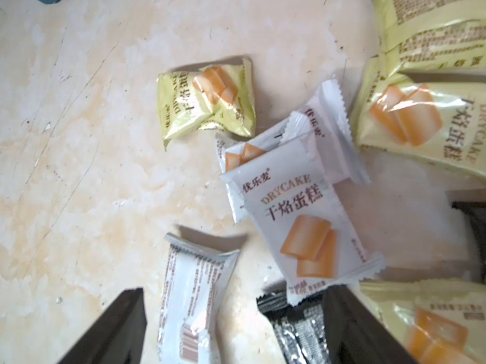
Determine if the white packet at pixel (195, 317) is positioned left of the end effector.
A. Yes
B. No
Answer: A. Yes
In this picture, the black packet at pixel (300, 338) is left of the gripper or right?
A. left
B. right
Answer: B. right
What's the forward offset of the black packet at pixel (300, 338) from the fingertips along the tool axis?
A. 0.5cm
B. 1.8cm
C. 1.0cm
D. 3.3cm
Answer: D. 3.3cm
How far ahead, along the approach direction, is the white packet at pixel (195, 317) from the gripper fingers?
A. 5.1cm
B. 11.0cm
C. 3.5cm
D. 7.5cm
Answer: A. 5.1cm
